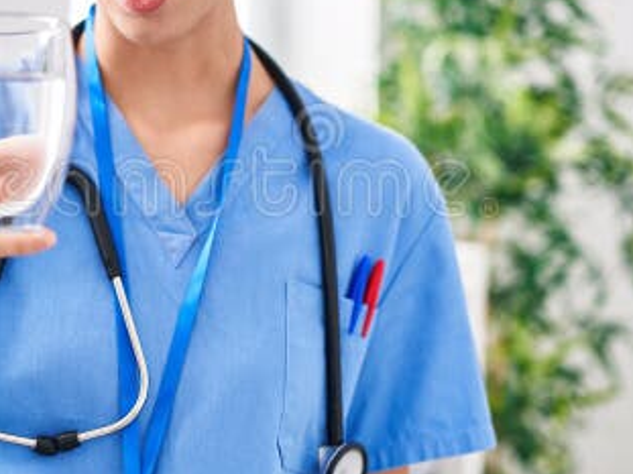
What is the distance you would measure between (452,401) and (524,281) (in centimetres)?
145

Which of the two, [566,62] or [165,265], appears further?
[566,62]

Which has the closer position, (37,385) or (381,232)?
(37,385)

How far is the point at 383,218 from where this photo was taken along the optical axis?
3.58 ft

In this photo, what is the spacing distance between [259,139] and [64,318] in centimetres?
23

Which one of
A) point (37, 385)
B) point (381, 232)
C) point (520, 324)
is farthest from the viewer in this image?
point (520, 324)

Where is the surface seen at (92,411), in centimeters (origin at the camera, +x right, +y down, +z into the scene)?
(-15, 12, 93)

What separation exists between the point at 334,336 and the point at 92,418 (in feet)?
0.63

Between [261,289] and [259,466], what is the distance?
0.12m

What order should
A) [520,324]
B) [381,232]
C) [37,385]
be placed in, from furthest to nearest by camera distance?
[520,324], [381,232], [37,385]

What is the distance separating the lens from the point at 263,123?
1.09 metres

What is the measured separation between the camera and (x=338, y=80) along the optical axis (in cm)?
289

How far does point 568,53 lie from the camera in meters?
3.02

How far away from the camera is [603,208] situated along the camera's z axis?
2.97 metres

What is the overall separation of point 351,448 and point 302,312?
0.10 metres

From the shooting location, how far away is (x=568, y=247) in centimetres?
255

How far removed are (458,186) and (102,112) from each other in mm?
1519

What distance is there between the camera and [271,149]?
1071 millimetres

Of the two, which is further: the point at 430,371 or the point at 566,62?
the point at 566,62

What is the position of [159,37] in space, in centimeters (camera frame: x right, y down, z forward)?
(-11, -14, 97)

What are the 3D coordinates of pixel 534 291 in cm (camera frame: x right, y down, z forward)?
(38, 10, 257)

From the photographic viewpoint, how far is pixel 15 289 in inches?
37.1

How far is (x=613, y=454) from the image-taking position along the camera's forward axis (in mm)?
3004
